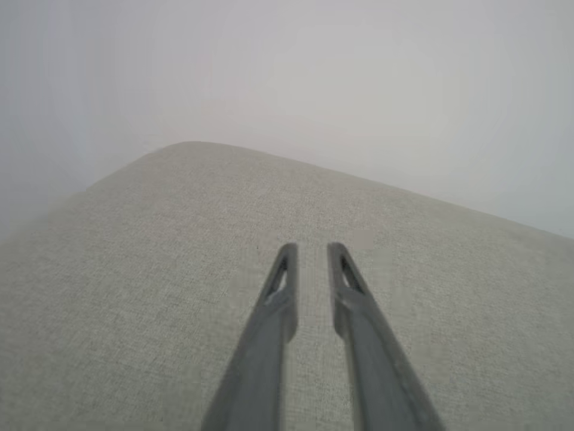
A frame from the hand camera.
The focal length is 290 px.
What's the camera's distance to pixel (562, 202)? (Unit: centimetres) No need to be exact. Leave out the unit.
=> 60
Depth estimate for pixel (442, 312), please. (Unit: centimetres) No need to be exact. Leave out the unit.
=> 24
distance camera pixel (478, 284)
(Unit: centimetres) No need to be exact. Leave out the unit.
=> 28
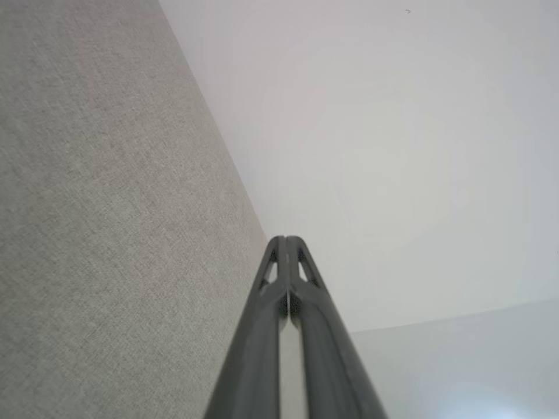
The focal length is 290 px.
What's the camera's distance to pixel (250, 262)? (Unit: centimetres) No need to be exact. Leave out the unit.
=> 35
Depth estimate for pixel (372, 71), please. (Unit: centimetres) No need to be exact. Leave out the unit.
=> 52
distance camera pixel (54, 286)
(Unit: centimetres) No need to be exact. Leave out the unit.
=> 14
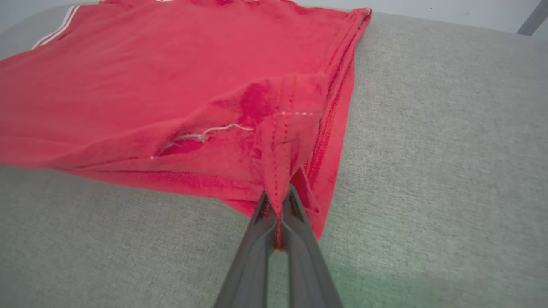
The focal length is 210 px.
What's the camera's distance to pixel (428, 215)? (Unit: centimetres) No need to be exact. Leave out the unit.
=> 13
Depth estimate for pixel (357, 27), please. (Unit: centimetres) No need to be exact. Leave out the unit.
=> 23
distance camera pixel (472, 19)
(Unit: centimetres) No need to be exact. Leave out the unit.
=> 37
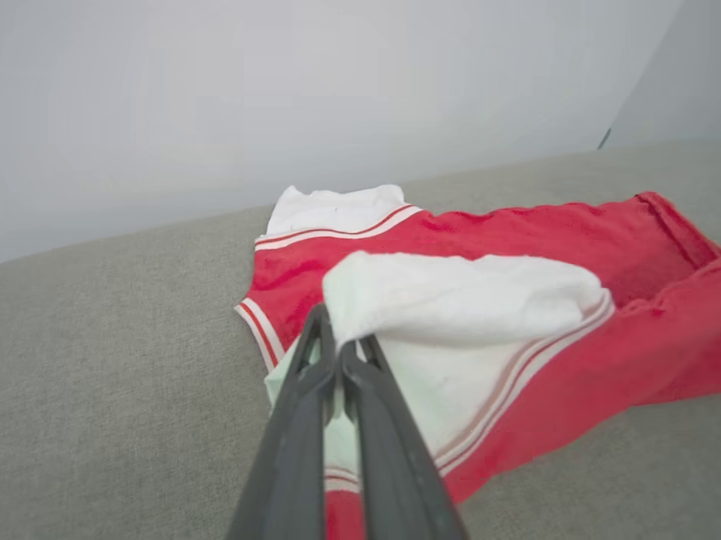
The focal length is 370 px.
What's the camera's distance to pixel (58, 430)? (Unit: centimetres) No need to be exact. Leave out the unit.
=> 21
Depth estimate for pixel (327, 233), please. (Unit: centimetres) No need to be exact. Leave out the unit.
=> 33
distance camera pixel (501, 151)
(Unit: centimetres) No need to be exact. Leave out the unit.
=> 65
